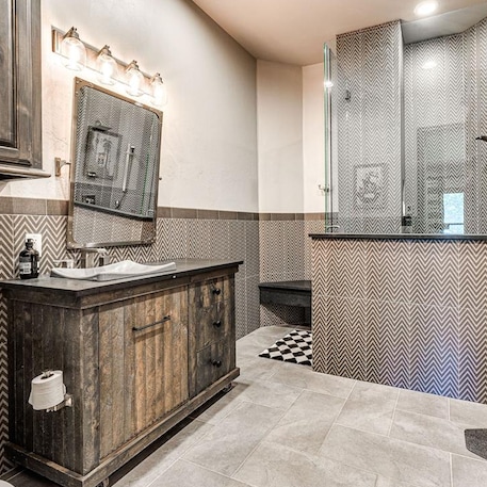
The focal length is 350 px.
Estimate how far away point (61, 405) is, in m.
1.407
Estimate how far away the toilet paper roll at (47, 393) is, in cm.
134.3
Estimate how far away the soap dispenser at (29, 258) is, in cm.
165.8
